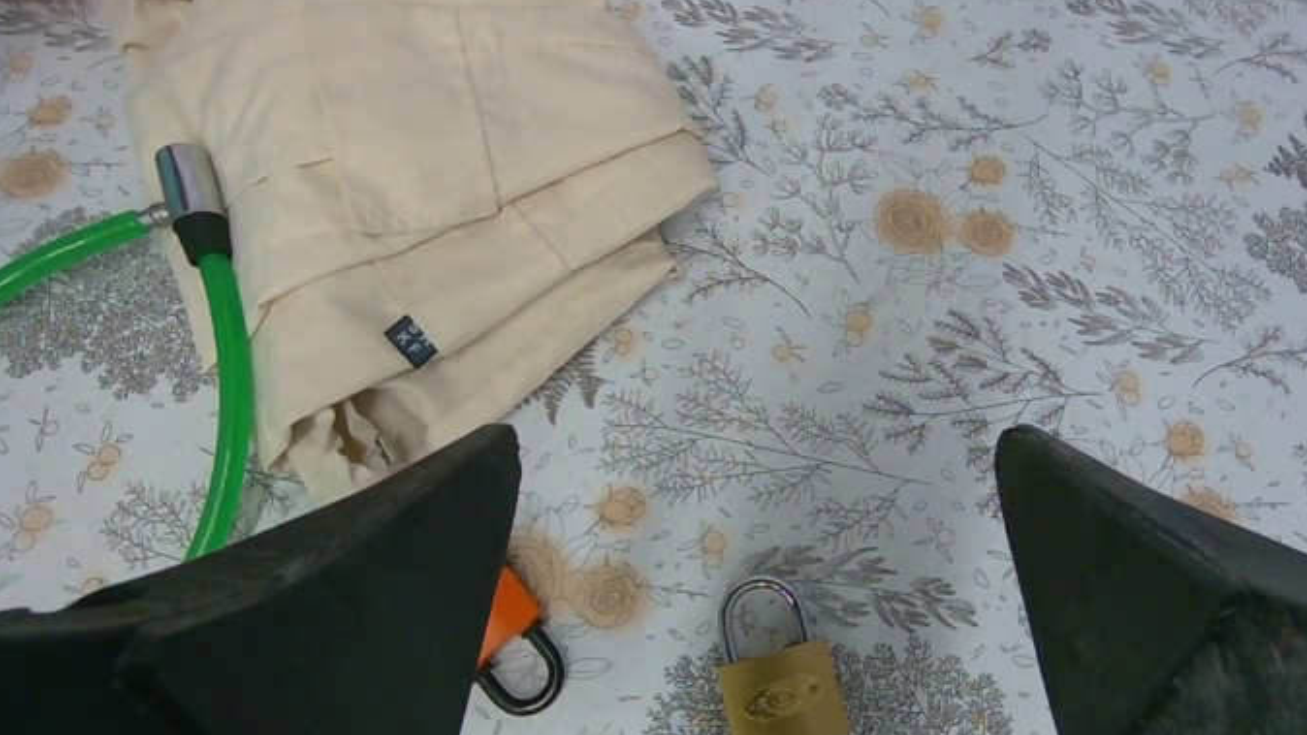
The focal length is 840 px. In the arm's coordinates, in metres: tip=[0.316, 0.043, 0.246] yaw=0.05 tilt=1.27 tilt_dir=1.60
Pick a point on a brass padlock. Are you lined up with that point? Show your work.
Brass padlock: at (780, 689)
Spot straight below the gripper: (736, 591)
Gap right in the image ≈ 0.018 m
Gap up in the image ≈ -0.041 m
Image right, in the arm's axes = (cos(yaw), sin(yaw)) = (cos(0.05), sin(0.05)) = (0.999, 0.050)
Image up, in the arm's axes = (-sin(yaw), cos(yaw)) = (-0.050, 0.999)
Move = gap right · image right + gap up · image up = 0.018 · (0.999, 0.050) + (-0.041) · (-0.050, 0.999) = (0.020, -0.040) m
New position = tip + move = (0.316, 0.043) + (0.020, -0.040) = (0.336, 0.003) m
Length of the move = √(0.020² + (-0.040)²) = 0.045 m
Lined up (within 0.02 m)? 0.045 ≥ 0.02, so no
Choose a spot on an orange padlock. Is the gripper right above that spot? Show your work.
Orange padlock: at (516, 613)
Spot straight below the gripper: (736, 591)
Gap right in the image ≈ -0.092 m
Gap up in the image ≈ -0.011 m
Image right, in the arm's axes = (cos(yaw), sin(yaw)) = (cos(0.05), sin(0.05)) = (0.999, 0.050)
Image up, in the arm's axes = (-sin(yaw), cos(yaw)) = (-0.050, 0.999)
Move = gap right · image right + gap up · image up = -0.092 · (0.999, 0.050) + (-0.011) · (-0.050, 0.999) = (-0.091, -0.016) m
New position = tip + move = (0.316, 0.043) + (-0.091, -0.016) = (0.225, 0.027) m
Length of the move = √((-0.091)² + (-0.016)²) = 0.092 m
Lined up (within 0.02 m)? 0.092 ≥ 0.02, so no
